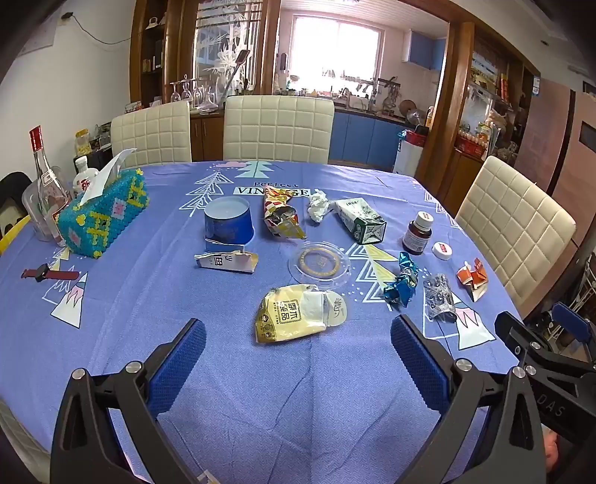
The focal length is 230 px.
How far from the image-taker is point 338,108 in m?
2.641

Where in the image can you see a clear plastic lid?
(320, 264)

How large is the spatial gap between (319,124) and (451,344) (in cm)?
76.9

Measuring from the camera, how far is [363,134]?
111.76 inches

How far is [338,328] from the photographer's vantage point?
254 millimetres

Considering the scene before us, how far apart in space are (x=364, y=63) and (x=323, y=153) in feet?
10.253

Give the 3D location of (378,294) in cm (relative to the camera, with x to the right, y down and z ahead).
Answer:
(11.0, 5.7, 29.9)

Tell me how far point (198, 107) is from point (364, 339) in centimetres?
182.6

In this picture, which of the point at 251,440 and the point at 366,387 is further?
the point at 366,387

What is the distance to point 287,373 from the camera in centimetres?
20.9

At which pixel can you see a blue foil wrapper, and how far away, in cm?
(402, 283), 27.6 cm

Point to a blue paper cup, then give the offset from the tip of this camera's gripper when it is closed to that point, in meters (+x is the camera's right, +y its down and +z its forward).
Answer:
(228, 220), offset (-0.100, -0.082, 0.187)

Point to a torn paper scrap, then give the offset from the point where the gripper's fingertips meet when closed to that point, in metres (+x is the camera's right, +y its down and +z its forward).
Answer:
(227,261), offset (-0.096, -0.023, 0.169)

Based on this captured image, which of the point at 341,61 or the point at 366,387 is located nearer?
the point at 366,387

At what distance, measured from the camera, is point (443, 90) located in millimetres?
1310

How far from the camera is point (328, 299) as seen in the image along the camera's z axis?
243mm

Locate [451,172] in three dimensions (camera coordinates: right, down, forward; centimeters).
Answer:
(129.1, -68.1, 152.3)

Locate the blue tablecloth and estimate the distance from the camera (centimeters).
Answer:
[260, 391], 19.2 centimeters

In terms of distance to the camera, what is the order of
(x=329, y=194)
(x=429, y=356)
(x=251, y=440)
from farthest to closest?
(x=329, y=194), (x=251, y=440), (x=429, y=356)

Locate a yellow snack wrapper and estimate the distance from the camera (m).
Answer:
(298, 314), 0.233 m

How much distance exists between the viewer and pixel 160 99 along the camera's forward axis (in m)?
1.240

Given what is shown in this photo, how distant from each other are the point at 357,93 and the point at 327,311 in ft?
12.097

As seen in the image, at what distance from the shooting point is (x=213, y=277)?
297 mm
